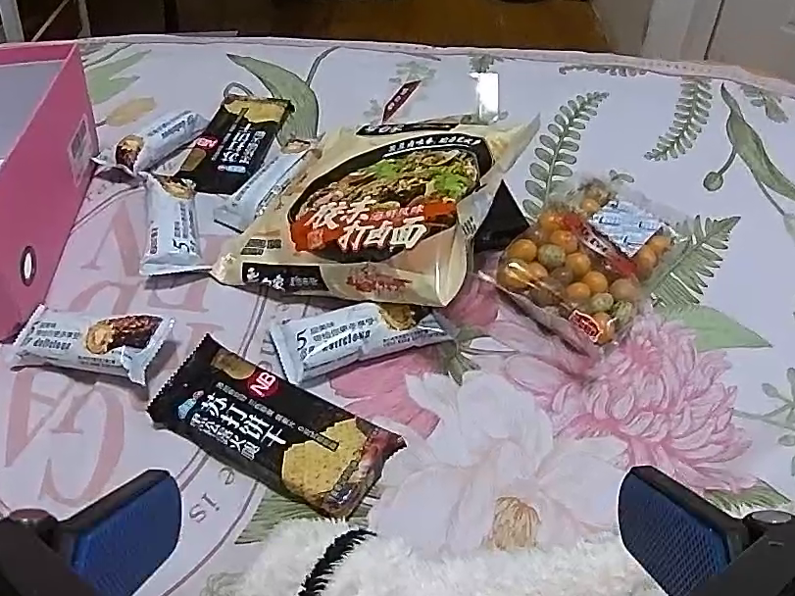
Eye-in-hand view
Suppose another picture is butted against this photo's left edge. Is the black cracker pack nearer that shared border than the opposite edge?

yes

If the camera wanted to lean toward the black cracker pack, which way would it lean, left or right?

left

